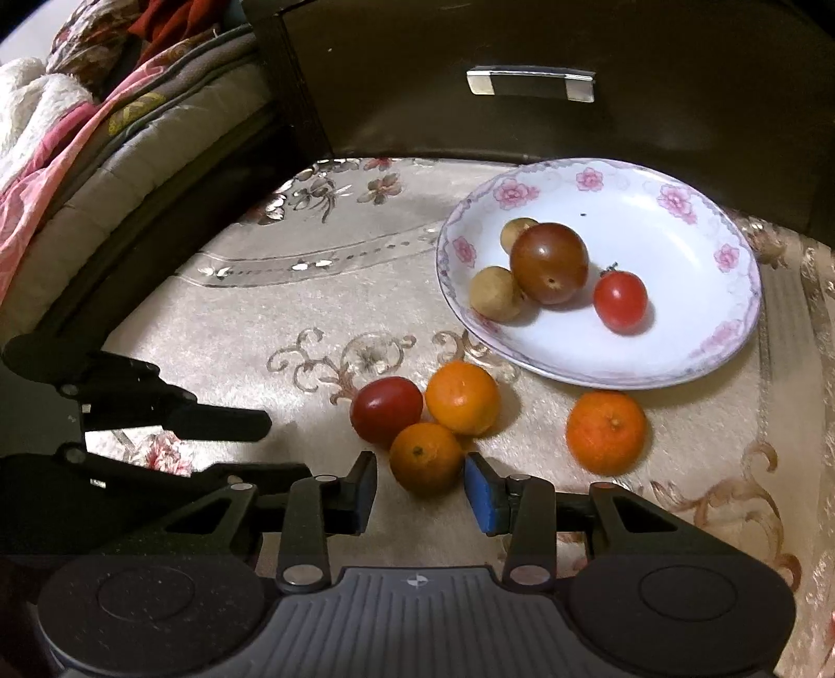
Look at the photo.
How far should the jaws open to grab the red tomato at [386, 406]? -> about 3 centimeters
Give me the range from the camera to the beige embroidered cloth. -> about 26 centimeters
The beige embroidered cloth at [317, 295] to the red tomato at [386, 406], how far? -> about 12 centimeters
